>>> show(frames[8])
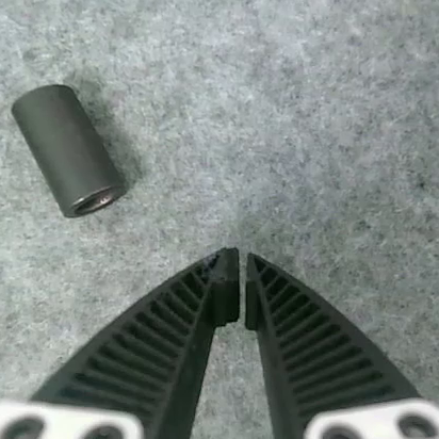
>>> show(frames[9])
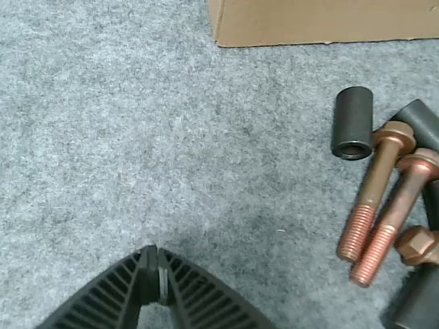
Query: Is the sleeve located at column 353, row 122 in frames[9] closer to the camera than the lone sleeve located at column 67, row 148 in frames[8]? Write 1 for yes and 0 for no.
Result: 0
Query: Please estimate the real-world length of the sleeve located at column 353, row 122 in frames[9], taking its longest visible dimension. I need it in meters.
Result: 0.038 m.
